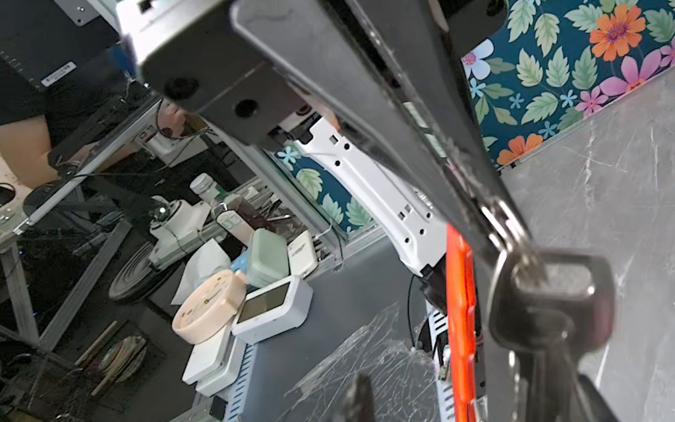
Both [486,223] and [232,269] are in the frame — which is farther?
[232,269]

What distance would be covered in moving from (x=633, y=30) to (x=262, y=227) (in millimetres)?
878

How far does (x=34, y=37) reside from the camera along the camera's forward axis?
82.3 cm

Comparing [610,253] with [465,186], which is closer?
[465,186]

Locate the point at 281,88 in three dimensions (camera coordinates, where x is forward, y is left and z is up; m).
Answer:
(0.143, 0.016, 0.036)

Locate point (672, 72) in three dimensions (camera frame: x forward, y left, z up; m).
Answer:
(0.607, -0.553, 0.212)

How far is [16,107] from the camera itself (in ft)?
3.57

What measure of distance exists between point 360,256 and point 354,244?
39 mm

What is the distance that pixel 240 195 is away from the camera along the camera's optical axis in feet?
3.84

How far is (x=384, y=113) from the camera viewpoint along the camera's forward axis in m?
0.10

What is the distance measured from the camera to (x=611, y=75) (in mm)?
699

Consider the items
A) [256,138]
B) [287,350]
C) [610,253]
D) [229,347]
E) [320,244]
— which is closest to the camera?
[256,138]

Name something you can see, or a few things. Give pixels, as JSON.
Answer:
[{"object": "keyring", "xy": [549, 322]}]

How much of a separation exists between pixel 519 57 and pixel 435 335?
449 millimetres

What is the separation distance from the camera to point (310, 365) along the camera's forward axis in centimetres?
76.7

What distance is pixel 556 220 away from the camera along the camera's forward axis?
602 mm

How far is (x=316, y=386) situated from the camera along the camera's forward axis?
0.307 ft

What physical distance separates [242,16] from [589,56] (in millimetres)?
771
